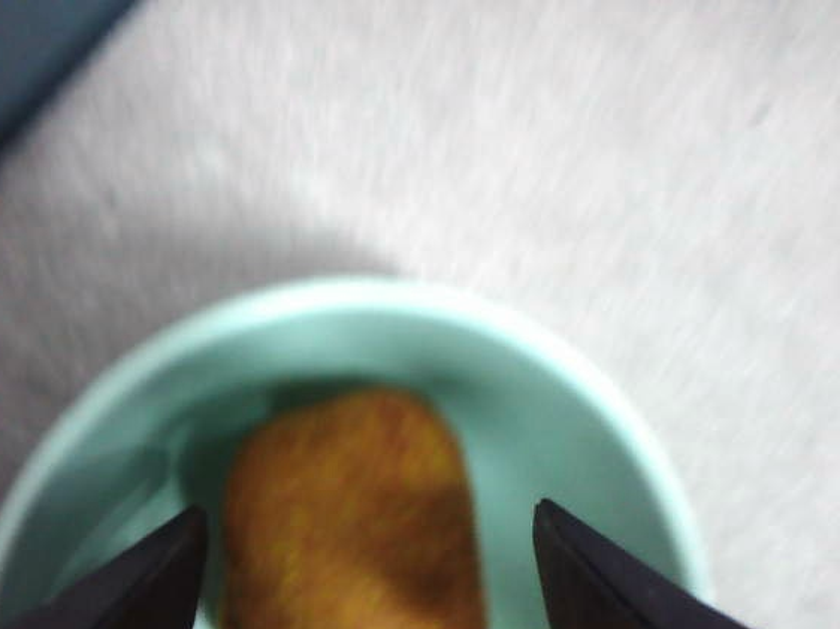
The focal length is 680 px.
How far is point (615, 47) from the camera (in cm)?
19.2
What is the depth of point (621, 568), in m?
0.095
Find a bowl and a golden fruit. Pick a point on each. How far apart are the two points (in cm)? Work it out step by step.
Bowl: at (586, 434), depth: about 12.7 cm
Golden fruit: at (354, 555), depth: about 11.9 cm
Difference in the image plane: about 4.8 cm
Depth difference = 12.7 - 11.9 = 0.8 cm
Distance = sqrt(difference in the image plane^2 + depth difference^2) = sqrt(4.8^2 + 0.8^2) = 4.9 cm
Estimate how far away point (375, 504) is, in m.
0.122
